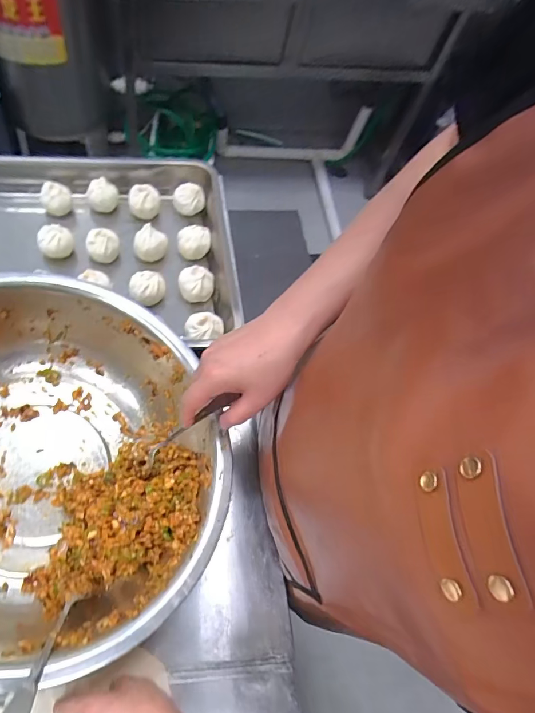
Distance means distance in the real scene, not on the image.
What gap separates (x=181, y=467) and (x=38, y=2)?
5.005ft

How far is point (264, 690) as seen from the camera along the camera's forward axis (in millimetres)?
393

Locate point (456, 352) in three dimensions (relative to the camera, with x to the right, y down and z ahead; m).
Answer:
(0.084, 0.001, 0.220)

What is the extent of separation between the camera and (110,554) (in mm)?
376

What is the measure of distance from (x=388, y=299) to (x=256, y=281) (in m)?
1.766

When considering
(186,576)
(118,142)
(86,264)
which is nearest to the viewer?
(186,576)

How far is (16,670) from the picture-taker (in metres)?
0.265

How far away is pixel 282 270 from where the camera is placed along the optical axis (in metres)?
2.086

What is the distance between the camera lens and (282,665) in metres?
0.413

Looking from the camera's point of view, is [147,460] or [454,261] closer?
[454,261]

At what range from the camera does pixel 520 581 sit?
0.167m

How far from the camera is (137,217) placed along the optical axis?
71.1 centimetres

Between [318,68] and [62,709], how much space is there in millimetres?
2219

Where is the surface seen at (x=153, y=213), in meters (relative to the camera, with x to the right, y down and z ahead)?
(-0.209, -0.240, 0.721)

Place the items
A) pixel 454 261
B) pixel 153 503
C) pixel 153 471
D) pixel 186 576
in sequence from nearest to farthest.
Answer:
pixel 454 261 → pixel 186 576 → pixel 153 503 → pixel 153 471

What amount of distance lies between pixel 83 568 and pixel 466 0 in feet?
8.007

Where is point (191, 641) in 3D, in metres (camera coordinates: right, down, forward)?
(-0.084, 0.307, 0.401)

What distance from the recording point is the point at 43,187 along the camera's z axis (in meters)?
0.661

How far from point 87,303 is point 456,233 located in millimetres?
357

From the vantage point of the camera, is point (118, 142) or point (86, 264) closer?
point (86, 264)

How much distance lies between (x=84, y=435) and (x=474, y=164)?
1.437 ft

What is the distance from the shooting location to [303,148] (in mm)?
2593

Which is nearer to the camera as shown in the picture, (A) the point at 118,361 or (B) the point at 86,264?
(A) the point at 118,361
